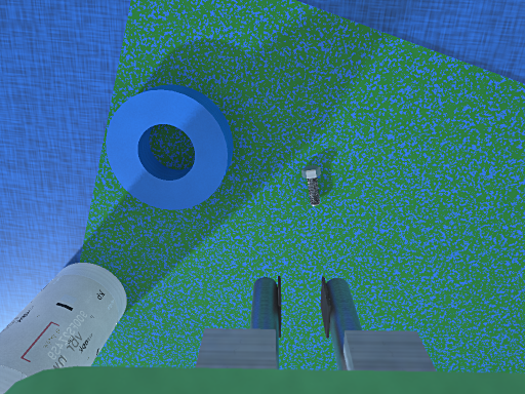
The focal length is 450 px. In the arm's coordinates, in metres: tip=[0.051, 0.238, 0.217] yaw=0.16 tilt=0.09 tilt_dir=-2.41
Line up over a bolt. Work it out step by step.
Bolt: at (312, 183)
Going straight down, the gripper lands at: (304, 177)
Error right in the image ≈ 0.005 m
Error up in the image ≈ -0.001 m
Image right, in the arm's axes = (cos(yaw), sin(yaw)) = (cos(0.16), sin(0.16)) = (0.987, 0.159)
Image up, in the arm's axes = (-sin(yaw), cos(yaw)) = (-0.159, 0.987)
Move = error right · image right + error up · image up = 0.005 · (0.987, 0.159) + (-0.001) · (-0.159, 0.987) = (0.005, 0.000) m
Goal = tip + move = (0.051, 0.238) + (0.005, 0.000) = (0.056, 0.238) m
Distance to move = √(0.005² + 0.000²) = 0.005 m
Lined up to begin with (within 0.02 m)? 0.005 < 0.02, so yes
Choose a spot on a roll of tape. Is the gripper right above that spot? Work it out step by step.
Roll of tape: at (142, 160)
Going straight down, the gripper lands at: (304, 177)
Error right in the image ≈ -0.090 m
Error up in the image ≈ 0.013 m
Image right, in the arm's axes = (cos(yaw), sin(yaw)) = (cos(0.16), sin(0.16)) = (0.987, 0.159)
Image up, in the arm's axes = (-sin(yaw), cos(yaw)) = (-0.159, 0.987)
Move = error right · image right + error up · image up = -0.090 · (0.987, 0.159) + 0.013 · (-0.159, 0.987) = (-0.091, -0.001) m
Goal = tip + move = (0.051, 0.238) + (-0.091, -0.001) = (-0.040, 0.237) m
Distance to move = √((-0.091)² + (-0.001)²) = 0.091 m
Lined up (within 0.02 m)? 0.091 ≥ 0.02, so no
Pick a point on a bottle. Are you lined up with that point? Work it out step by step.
Bottle: at (62, 323)
Going straight down, the gripper lands at: (304, 177)
Error right in the image ≈ -0.130 m
Error up in the image ≈ -0.069 m
Image right, in the arm's axes = (cos(yaw), sin(yaw)) = (cos(0.16), sin(0.16)) = (0.987, 0.159)
Image up, in the arm's axes = (-sin(yaw), cos(yaw)) = (-0.159, 0.987)
Move = error right · image right + error up · image up = -0.130 · (0.987, 0.159) + (-0.069) · (-0.159, 0.987) = (-0.117, -0.089) m
Goal = tip + move = (0.051, 0.238) + (-0.117, -0.089) = (-0.066, 0.149) m
Distance to move = √((-0.117)² + (-0.089)²) = 0.147 m
Lined up (within 0.02 m)? 0.147 ≥ 0.02, so no
